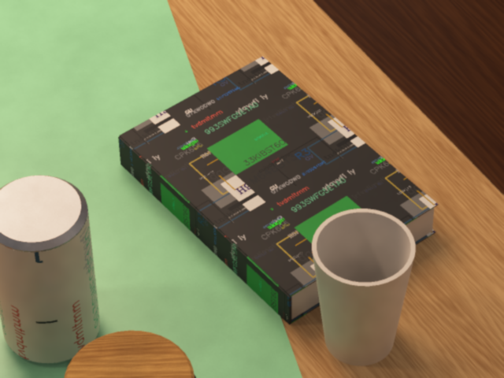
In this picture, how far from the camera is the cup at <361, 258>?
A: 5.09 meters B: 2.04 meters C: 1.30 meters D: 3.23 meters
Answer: C: 1.30 meters
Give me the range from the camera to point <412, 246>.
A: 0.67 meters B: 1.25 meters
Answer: B: 1.25 meters
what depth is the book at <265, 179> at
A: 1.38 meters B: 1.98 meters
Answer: A: 1.38 meters
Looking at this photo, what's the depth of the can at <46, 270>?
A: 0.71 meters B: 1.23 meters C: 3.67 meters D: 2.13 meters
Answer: B: 1.23 meters
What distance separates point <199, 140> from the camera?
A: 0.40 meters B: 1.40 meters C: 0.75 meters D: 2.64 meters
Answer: B: 1.40 meters
